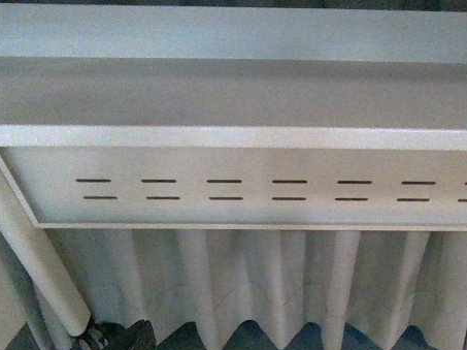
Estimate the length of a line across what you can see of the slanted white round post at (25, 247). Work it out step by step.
Physical size ≈ 4.8 cm
Edges: (15, 254), (45, 235)
Size in pixels = √((45 − 15)² + (254 − 235)²) = 36 px
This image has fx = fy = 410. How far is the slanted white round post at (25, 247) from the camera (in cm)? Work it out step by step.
Depth = focal length × physical size ÷ size in pixels = 410 × 4.8 ÷ 36 = 54.7 cm
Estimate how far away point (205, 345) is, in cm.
83.1
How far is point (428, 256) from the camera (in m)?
0.756
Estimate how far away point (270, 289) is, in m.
0.755
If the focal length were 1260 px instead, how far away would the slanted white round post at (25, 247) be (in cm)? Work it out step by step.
Depth = focal length × physical size ÷ size in pixels = 1260 × 4.8 ÷ 36 = 168.0 cm
